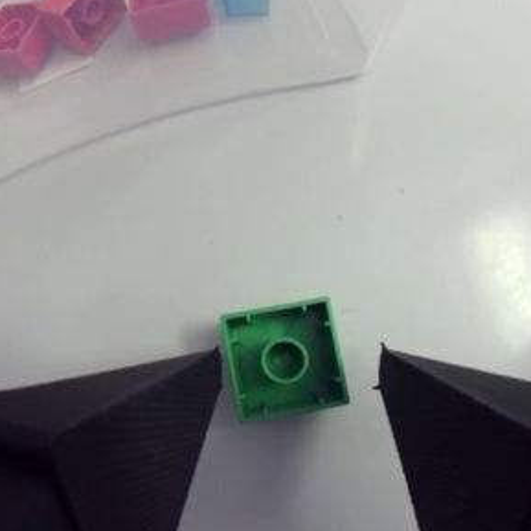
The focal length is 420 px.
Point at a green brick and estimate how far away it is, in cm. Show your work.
Location: (285, 366)
Endpoints: (275, 307), (293, 414)
Size in the image = √((293 − 275)² + (414 − 307)²) = 109 px
Real size ≈ 3.1 cm
Distance = focal length × real size ÷ size in the image = 420 × 3.1 ÷ 109 = 11.9 cm
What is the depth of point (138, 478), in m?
0.060
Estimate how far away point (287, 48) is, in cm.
16.2
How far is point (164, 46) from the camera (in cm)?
16.1
